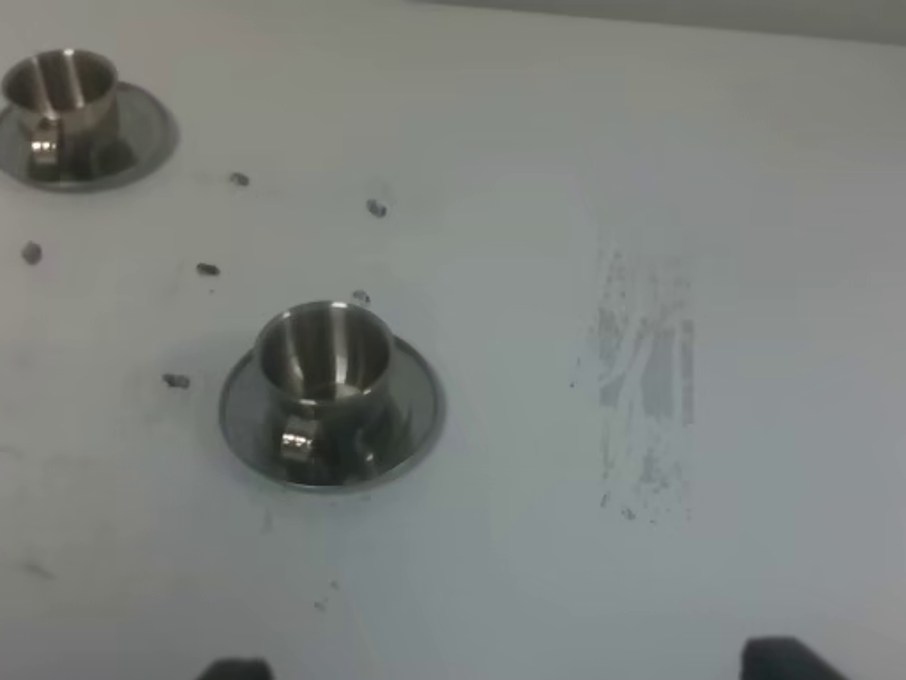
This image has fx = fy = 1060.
Suppose the image is mirrored across its horizontal midline. Is the cup then left or right of centre?
Answer:
Left.
If the camera had to dodge the cup, which way should it dodge, right or left?
Answer:
Right.
